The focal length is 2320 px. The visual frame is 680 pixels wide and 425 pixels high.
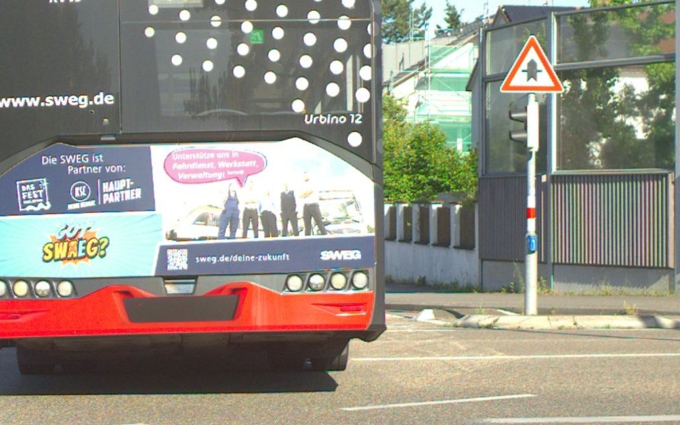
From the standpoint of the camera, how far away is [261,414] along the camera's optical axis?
1395cm

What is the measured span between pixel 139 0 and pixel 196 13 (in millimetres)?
352

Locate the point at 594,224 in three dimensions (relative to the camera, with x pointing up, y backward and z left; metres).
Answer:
(-0.22, -44.78, -4.87)

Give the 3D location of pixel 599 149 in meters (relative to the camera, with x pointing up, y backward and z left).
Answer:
(1.21, -45.06, -5.02)

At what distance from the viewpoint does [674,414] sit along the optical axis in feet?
45.7

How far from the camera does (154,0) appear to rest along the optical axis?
13.9 meters

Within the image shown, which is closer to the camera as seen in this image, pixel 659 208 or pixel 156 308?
pixel 156 308

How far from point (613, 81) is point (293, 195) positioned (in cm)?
3135

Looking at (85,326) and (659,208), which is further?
(659,208)

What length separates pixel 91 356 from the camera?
49.7 ft

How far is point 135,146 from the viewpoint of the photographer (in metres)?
13.8

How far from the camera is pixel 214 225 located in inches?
544

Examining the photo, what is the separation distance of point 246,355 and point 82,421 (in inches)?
94.1

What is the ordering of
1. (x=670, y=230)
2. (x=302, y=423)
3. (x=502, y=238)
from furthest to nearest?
(x=502, y=238) > (x=670, y=230) > (x=302, y=423)

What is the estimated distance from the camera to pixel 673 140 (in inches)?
1693

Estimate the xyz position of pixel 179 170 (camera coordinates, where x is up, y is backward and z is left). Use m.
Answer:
(0.25, -13.83, 0.96)

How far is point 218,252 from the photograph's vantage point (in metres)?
14.0

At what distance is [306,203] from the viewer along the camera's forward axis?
550 inches

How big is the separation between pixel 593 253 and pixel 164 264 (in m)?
31.4

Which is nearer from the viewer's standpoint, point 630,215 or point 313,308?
point 313,308

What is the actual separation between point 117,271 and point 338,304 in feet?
4.38

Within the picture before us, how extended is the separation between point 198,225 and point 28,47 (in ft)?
4.80

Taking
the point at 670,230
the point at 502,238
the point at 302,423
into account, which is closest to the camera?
the point at 302,423
